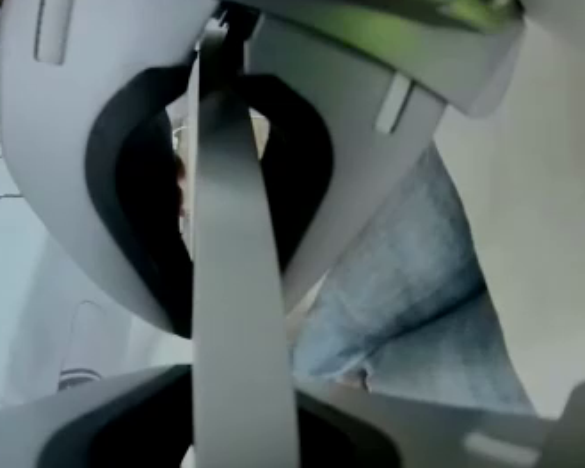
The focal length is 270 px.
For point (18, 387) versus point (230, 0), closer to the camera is point (230, 0).
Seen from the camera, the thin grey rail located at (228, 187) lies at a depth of 2.7 inches.
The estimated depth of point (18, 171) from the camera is 1.8 inches.
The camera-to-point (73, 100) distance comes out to 1.7 inches.
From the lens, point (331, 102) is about 2.5 inches away.
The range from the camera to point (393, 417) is 2.1 inches.
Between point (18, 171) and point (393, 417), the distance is 4.3 inches.
